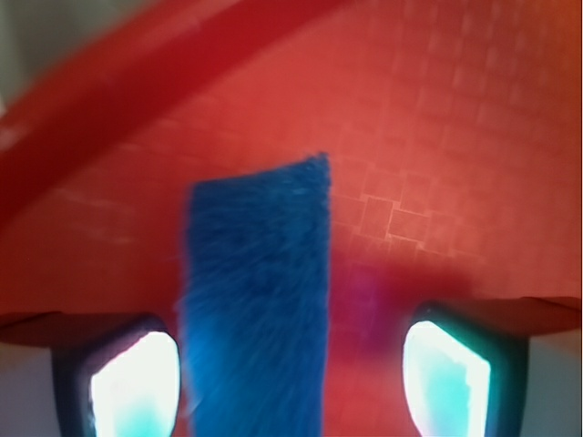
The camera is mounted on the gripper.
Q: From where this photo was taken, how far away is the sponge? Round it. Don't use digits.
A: Nine centimetres
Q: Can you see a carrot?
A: Nope
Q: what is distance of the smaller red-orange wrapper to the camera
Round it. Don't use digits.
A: No smaller red-orange wrapper in view
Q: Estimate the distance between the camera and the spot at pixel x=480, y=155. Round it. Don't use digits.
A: Ten centimetres
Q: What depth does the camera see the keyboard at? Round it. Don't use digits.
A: Not in view
